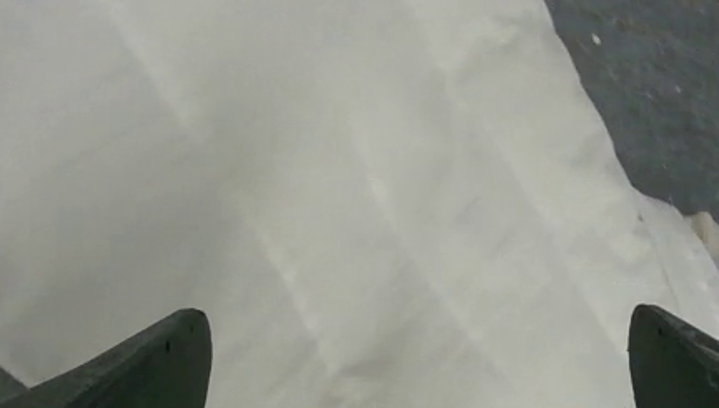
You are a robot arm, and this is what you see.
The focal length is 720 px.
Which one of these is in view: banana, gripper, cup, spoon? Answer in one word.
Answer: Gripper
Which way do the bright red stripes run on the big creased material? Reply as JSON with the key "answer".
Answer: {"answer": "The creased material has no red stripes; it is plain."}
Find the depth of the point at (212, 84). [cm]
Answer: Roughly 28.2cm
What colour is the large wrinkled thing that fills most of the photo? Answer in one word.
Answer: White
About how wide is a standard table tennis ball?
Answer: A standard table tennis ball is about 40 millimetres across.
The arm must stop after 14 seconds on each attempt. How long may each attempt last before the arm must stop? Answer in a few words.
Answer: 14 seconds
